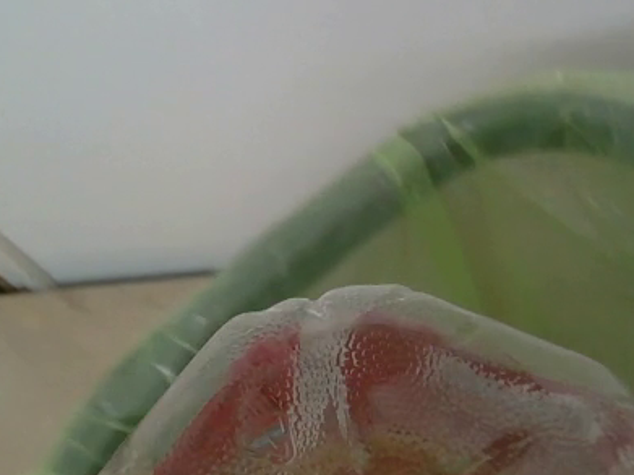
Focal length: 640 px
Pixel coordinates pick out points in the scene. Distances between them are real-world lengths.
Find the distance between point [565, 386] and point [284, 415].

0.030 metres.

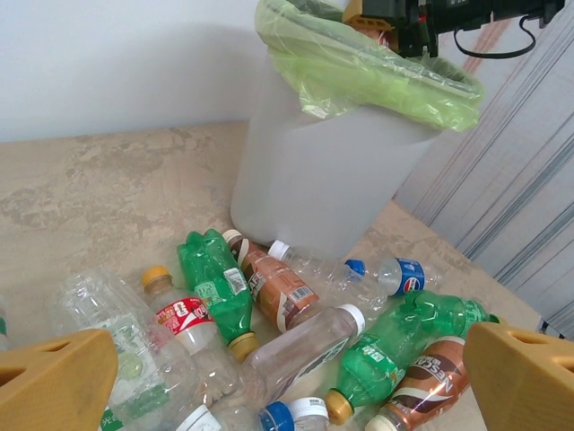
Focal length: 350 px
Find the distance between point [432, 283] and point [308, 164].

0.275 metres.

